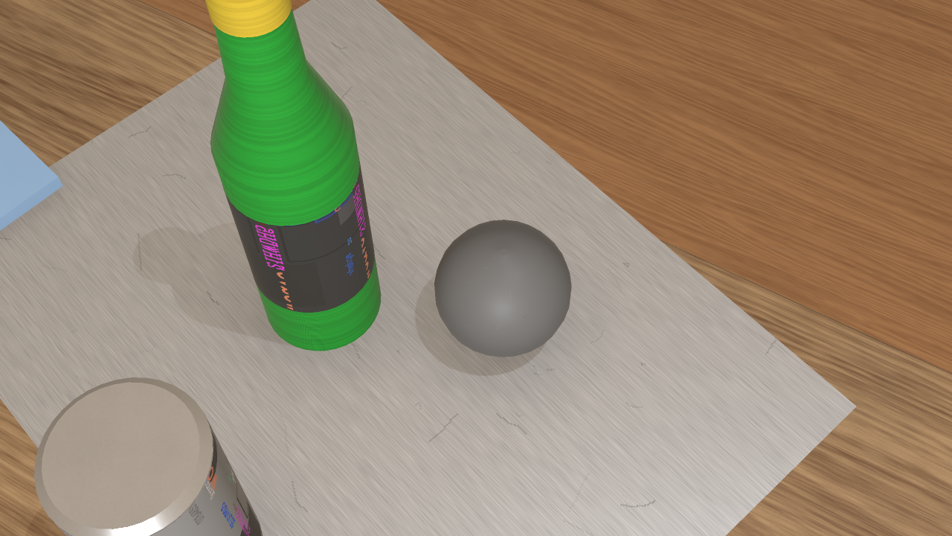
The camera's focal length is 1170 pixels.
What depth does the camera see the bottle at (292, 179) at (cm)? 47.0 centimeters
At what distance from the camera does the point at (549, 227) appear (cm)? 62.9 centimeters
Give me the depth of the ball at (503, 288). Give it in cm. 53.7 centimeters
